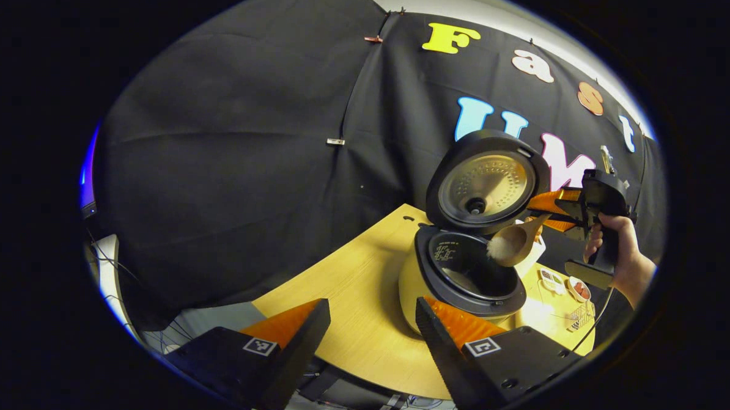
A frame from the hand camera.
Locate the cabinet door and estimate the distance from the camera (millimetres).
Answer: I can't spot any cabinet door.
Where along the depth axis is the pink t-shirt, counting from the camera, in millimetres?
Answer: I can't find the pink t-shirt in this picture.
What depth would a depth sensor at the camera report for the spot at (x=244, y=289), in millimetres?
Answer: I'd say 737mm.
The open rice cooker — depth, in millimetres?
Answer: Close to 412mm.
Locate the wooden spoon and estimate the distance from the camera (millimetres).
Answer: (x=515, y=242), 282mm
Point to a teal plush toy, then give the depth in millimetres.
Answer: I don't see the teal plush toy anywhere in the frame.
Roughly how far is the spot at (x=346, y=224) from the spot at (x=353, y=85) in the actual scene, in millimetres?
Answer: Around 867mm, point to point.
